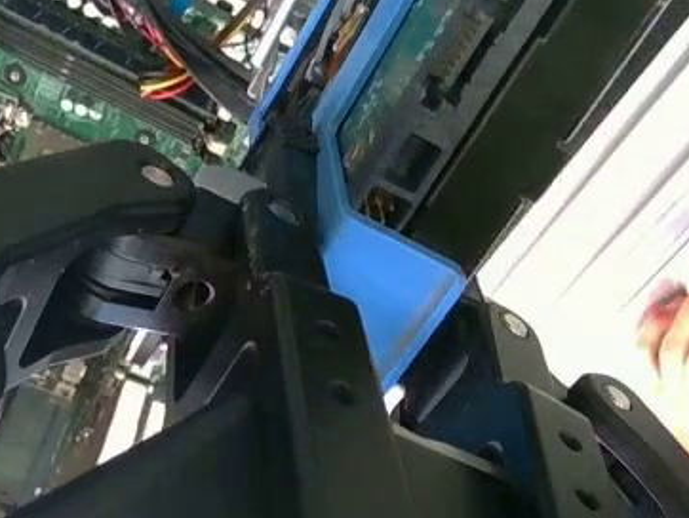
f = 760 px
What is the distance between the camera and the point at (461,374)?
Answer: 121 mm.
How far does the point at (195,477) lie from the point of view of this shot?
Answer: 71 mm.
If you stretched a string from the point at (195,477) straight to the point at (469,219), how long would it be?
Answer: 65 mm.
